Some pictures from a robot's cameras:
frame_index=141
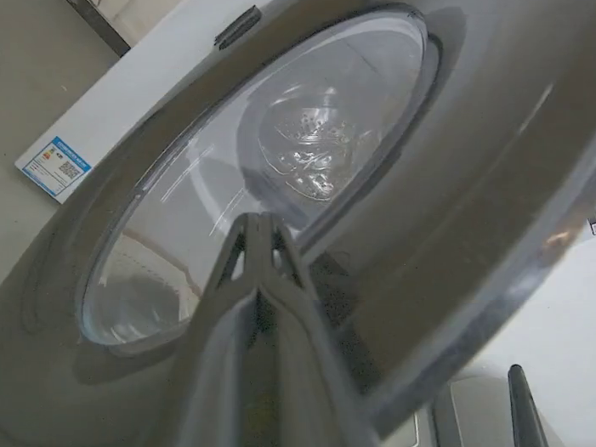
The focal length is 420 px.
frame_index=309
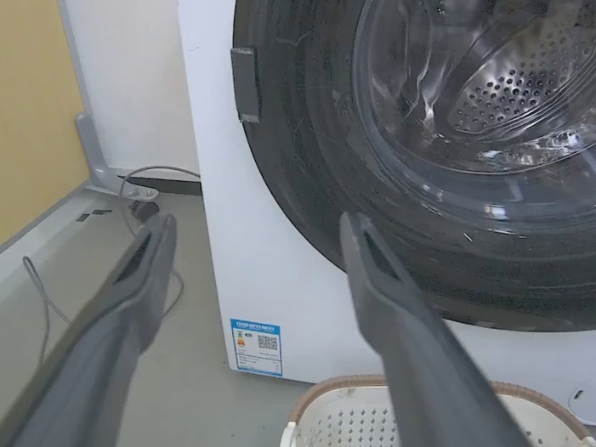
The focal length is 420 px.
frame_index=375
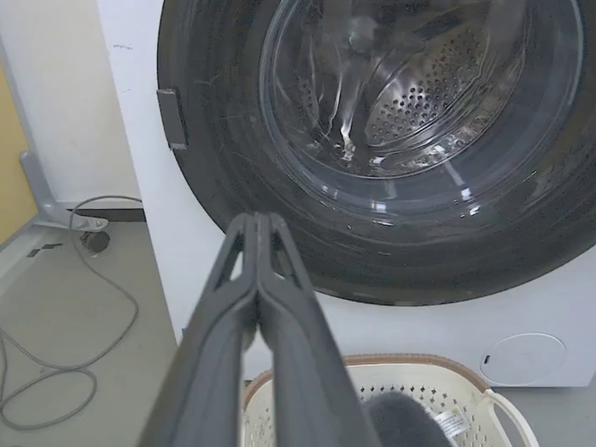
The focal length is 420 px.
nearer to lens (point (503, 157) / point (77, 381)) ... Point (503, 157).
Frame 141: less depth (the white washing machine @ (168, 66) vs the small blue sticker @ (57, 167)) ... The white washing machine.
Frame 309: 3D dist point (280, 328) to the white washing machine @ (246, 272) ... 100 millimeters.
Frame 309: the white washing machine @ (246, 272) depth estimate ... 512 millimeters.
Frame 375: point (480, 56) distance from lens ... 445 millimeters.
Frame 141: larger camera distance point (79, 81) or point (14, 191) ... Point (79, 81).
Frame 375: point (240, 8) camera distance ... 366 millimeters.
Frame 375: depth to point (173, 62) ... 377 millimeters.
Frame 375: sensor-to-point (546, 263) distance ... 462 millimeters.
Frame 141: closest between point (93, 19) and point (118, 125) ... Point (118, 125).
